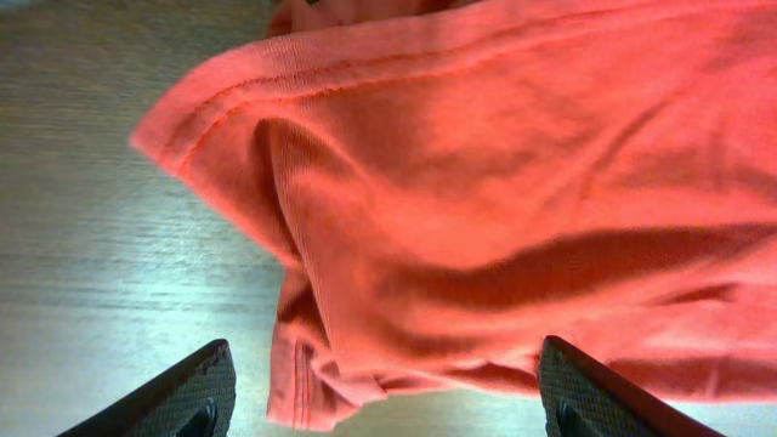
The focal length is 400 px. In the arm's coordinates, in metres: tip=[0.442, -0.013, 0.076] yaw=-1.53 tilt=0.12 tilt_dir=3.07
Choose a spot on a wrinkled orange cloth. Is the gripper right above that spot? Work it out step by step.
Wrinkled orange cloth: pixel (489, 162)
Going straight down, the gripper lands at: (390, 189)
Error right in the image: about 0.035 m
Error up in the image: about 0.023 m
Image right, in the arm's axes = (cos(yaw), sin(yaw)) = (cos(-1.53), sin(-1.53)) = (0.041, -0.999)
Image up, in the arm's axes = (-sin(yaw), cos(yaw)) = (0.999, 0.041)
Move = error right * image right + error up * image up = 0.035 * (0.041, -0.999) + 0.023 * (0.999, 0.041) = (0.024, -0.034) m
Target = tip + move = (0.442, -0.013) + (0.024, -0.034) = (0.466, -0.047) m
Distance to move = sqrt(0.024^2 + (-0.034)^2) = 0.042 m
Lined up (within 0.02 m)? 0.042 >= 0.02, so no
